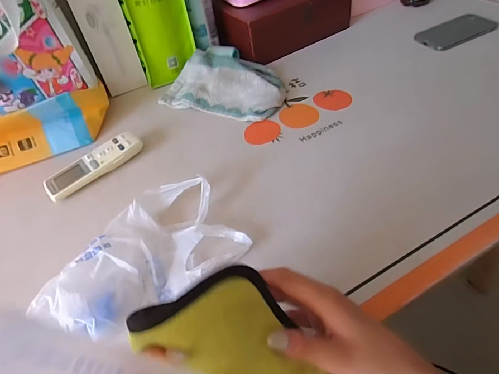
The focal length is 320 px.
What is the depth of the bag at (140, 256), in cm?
38.3
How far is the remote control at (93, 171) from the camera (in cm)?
50.3
